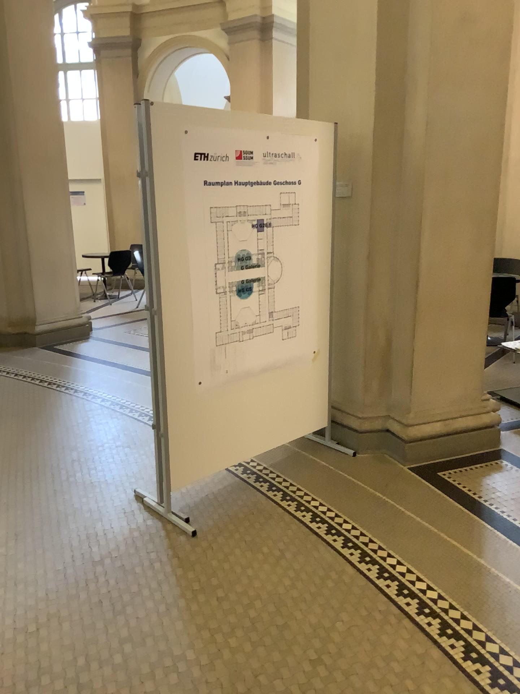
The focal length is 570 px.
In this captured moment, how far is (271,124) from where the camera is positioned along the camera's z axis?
291cm

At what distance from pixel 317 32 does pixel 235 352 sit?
6.49 feet

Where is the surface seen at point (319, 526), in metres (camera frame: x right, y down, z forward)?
(0.28, 0.87, 2.77)

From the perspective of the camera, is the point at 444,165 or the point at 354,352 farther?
the point at 354,352

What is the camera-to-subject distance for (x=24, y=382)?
16.3ft

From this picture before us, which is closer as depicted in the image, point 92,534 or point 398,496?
point 92,534

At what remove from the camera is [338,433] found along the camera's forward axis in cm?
365

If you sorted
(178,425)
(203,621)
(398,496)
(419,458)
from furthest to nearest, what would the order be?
(419,458) → (398,496) → (178,425) → (203,621)

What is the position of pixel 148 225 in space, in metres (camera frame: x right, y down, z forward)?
(-0.50, -0.53, 2.56)

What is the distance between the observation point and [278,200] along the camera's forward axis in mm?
3023

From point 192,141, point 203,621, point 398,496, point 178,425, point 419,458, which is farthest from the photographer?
point 419,458

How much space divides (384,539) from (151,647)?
3.78 feet

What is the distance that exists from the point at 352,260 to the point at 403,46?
3.88ft

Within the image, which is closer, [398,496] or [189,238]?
[189,238]

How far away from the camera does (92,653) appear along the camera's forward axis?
2010 millimetres

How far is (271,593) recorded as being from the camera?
231cm

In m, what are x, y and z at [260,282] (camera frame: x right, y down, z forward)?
(-0.01, -0.33, 3.03)

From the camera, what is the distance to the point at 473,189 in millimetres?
3279

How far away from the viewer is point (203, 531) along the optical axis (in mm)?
2732

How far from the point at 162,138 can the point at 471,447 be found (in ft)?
8.26

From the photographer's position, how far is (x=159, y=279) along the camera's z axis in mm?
2627

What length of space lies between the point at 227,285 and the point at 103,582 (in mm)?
1459

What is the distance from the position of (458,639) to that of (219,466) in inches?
57.8
